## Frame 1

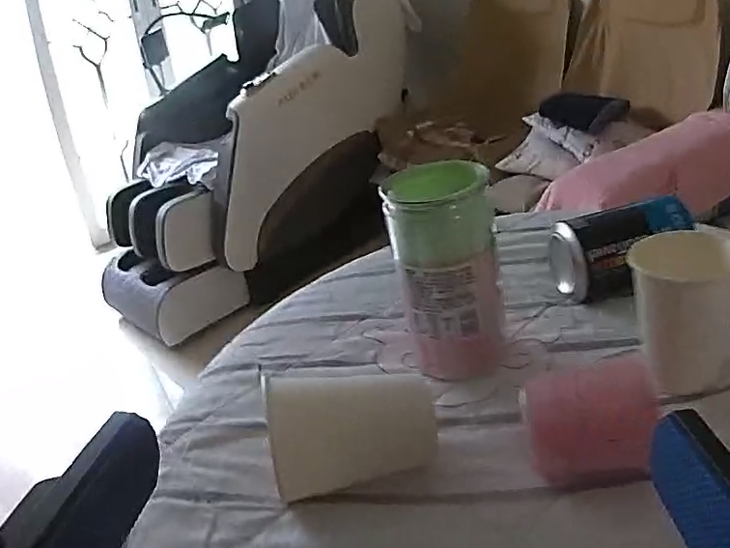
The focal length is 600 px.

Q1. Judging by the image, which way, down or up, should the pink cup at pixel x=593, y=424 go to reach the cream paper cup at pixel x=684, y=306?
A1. up

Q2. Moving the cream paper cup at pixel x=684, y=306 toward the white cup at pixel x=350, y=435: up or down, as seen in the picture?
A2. down

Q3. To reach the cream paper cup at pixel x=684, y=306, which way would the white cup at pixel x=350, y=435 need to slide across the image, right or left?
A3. right

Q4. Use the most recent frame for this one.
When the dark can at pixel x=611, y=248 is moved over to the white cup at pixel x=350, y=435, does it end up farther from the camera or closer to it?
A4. closer

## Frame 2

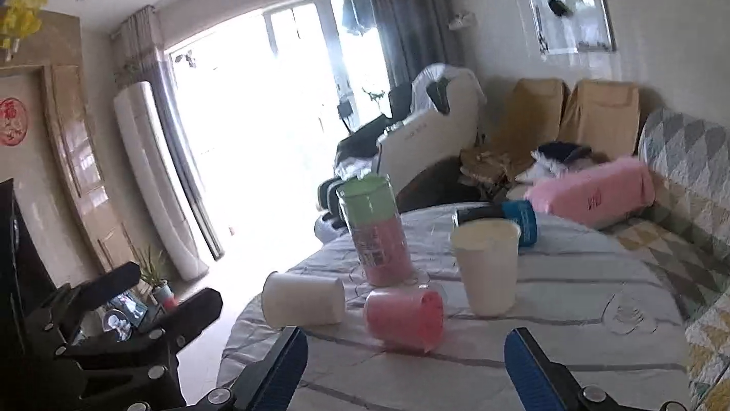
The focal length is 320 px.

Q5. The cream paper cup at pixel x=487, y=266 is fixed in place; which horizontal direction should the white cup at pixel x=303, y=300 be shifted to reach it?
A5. right

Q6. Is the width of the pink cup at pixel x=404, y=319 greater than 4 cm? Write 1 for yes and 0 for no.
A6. 1

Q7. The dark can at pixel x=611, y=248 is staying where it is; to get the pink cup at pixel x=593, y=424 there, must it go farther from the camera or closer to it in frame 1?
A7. farther

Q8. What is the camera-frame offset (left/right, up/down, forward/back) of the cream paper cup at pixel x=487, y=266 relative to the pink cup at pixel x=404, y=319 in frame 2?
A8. 8.0 cm to the right, 4.7 cm up, 1.4 cm forward

